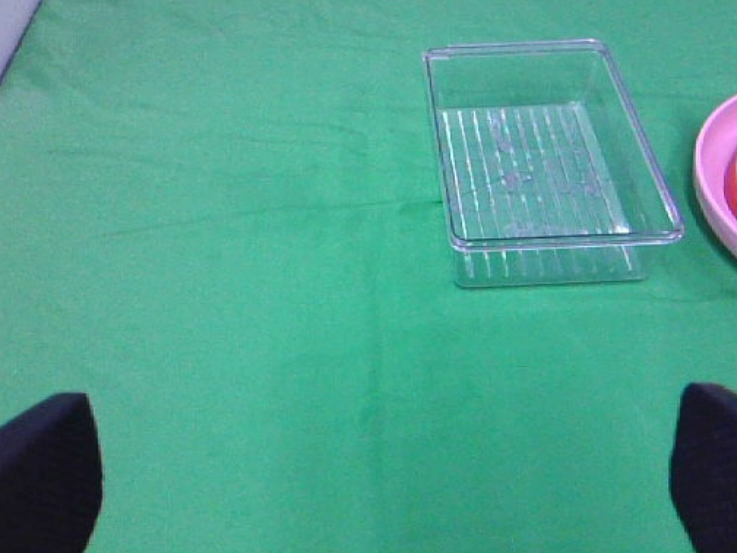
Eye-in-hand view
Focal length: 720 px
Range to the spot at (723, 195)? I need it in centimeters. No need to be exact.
That's 47 cm.
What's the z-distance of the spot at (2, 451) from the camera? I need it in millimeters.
97 mm from the camera.
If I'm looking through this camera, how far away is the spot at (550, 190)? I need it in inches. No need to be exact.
Around 19 in.
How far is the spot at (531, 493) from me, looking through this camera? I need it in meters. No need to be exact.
Approximately 0.36 m.
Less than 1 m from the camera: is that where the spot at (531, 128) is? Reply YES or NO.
YES
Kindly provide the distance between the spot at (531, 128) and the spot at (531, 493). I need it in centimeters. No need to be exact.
Somewhere around 28 cm.
